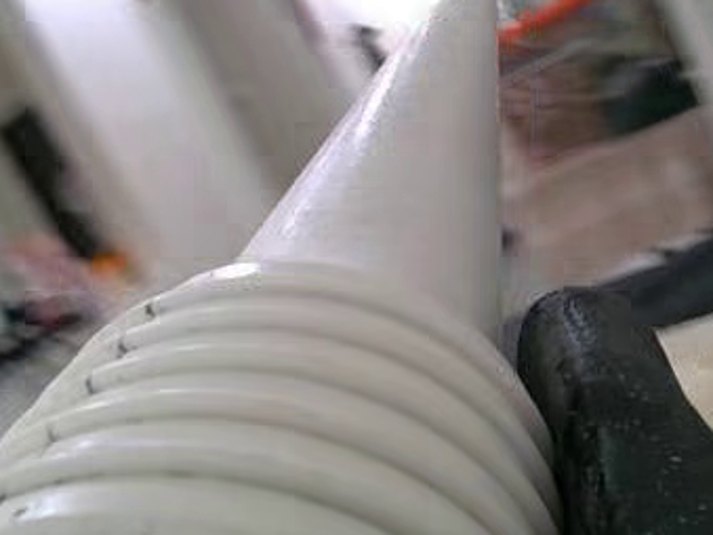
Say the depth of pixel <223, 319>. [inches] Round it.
roughly 3 in
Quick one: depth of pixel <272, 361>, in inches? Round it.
roughly 3 in
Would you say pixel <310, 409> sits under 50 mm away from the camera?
no
